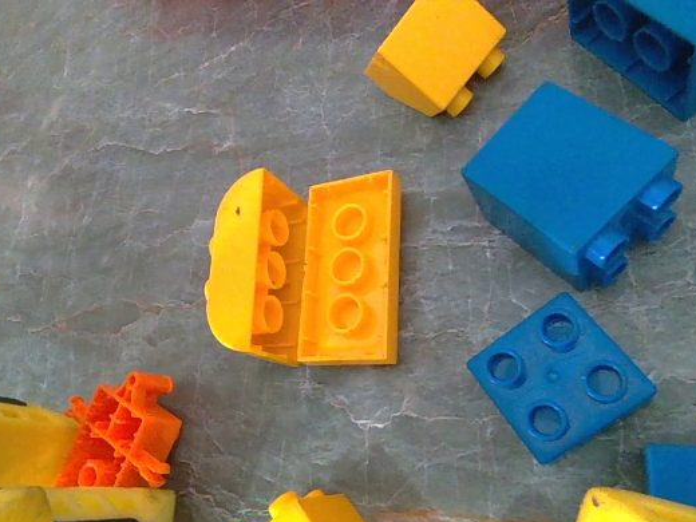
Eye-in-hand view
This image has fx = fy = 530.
the blue square plate width across - 0.031 m.
less depth (the blue block vs the yellow curved brick at pixel (x=242, y=268)) - The blue block.
shallower of the yellow sloped brick at pixel (x=435, y=55) and the blue square plate - The blue square plate.
the yellow flat brick at pixel (x=348, y=268) range from camera - 0.177 m.
dist the yellow curved brick at pixel (x=242, y=268) to the blue block at pixel (x=569, y=181) - 0.098 m.
